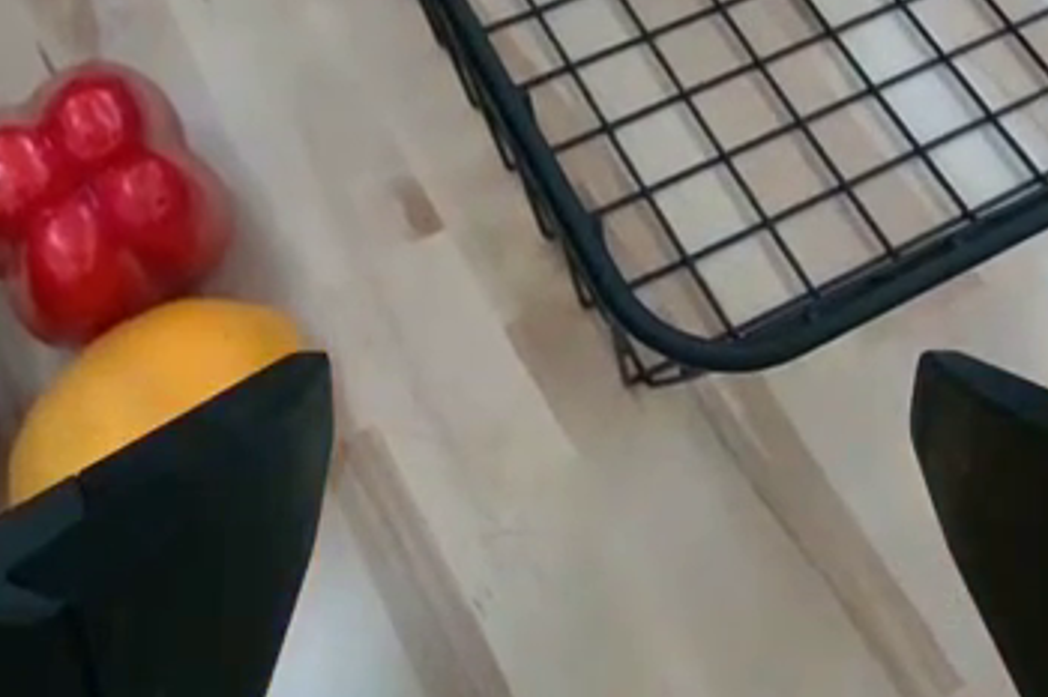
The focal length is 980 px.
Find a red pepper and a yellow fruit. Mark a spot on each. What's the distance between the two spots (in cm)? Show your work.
Red pepper: at (76, 201), depth ~ 22.0 cm
Yellow fruit: at (196, 345), depth ~ 22.6 cm
Offset across the image ~ 4.1 cm
Depth offset = 22.6 - 22.0 = 0.6 cm
Distance = sqrt(offset across the image**2 + depth offset**2) = sqrt(4.1**2 + 0.6**2) = 4.1 cm
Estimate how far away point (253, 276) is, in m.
0.287
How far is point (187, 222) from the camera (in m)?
0.236
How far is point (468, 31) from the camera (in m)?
0.174
